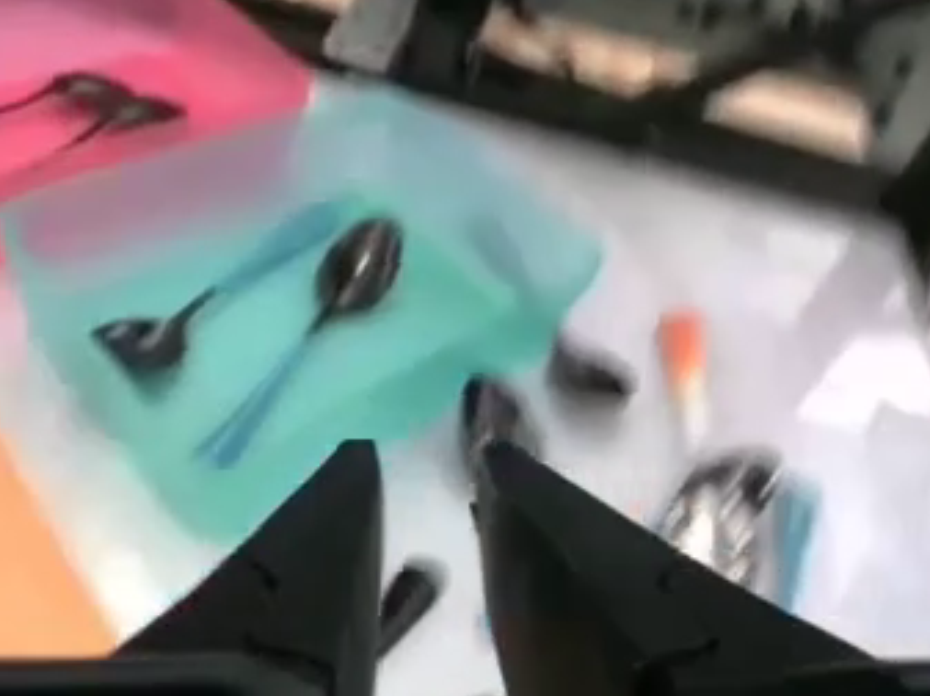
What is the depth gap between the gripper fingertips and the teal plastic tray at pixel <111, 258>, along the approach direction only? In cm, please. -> 35.6 cm.
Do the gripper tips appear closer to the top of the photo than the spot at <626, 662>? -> Yes.
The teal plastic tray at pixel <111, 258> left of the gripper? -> Yes.
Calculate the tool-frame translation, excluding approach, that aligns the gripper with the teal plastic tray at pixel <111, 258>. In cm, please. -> 13.4 cm to the left, 7.1 cm down.
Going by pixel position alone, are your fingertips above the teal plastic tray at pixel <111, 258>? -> No.
